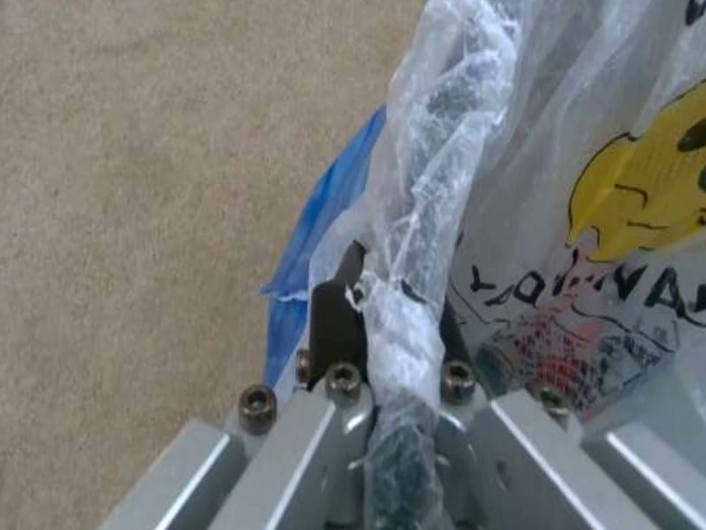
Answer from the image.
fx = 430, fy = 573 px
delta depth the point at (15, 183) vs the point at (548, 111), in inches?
7.5 inches
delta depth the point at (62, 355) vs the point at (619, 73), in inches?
6.6 inches
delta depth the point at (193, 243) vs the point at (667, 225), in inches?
7.1 inches
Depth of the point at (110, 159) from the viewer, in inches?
15.3 inches
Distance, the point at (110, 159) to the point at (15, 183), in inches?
3.2 inches
